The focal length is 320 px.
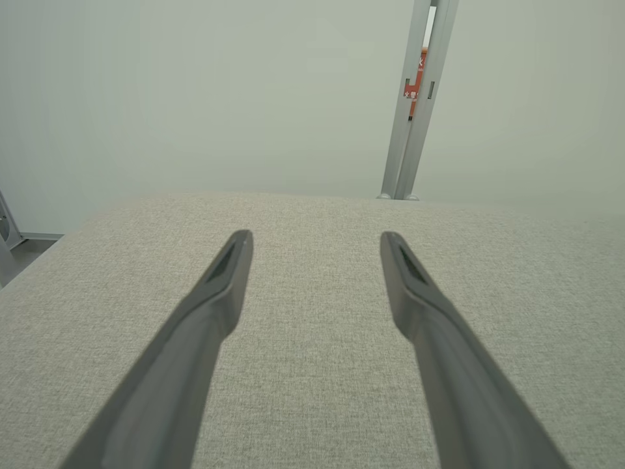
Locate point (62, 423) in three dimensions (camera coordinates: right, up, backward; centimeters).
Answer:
(-15.2, -11.5, -18.7)

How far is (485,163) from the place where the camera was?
2.445 feet

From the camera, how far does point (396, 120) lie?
2.268 ft

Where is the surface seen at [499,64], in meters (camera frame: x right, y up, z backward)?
(0.383, 0.347, -0.630)

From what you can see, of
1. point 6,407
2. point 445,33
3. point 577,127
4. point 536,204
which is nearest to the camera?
point 6,407

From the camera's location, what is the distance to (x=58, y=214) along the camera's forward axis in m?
0.807

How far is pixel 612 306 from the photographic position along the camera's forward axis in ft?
0.940

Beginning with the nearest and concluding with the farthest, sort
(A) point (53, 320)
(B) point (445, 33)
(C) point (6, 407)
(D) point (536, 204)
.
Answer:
1. (C) point (6, 407)
2. (A) point (53, 320)
3. (B) point (445, 33)
4. (D) point (536, 204)

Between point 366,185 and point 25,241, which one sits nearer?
point 366,185

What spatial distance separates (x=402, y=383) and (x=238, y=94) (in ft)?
2.072

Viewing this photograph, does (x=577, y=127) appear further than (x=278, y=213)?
Yes

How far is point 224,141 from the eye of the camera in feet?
2.333

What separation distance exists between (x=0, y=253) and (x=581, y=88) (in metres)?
1.270

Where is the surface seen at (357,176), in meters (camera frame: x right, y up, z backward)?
(0.108, 0.140, -0.762)

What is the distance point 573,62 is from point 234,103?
2.334 feet

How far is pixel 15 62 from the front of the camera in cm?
60.8

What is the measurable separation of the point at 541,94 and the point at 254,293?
751mm

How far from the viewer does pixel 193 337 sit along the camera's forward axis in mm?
69

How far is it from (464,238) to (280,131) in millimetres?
472

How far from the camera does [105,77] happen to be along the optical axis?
2.072ft

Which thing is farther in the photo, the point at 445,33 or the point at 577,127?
the point at 577,127

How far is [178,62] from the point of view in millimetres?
621

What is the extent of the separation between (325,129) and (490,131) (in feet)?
1.219
